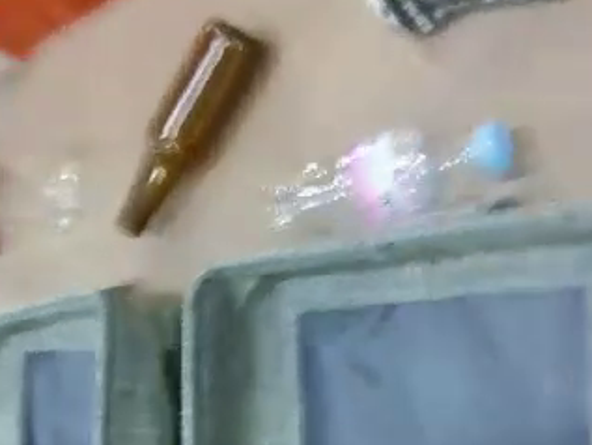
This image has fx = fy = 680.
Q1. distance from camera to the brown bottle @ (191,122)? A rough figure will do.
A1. 21 inches

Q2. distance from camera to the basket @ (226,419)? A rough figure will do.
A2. 18 inches

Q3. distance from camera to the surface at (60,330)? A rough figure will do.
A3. 25 inches

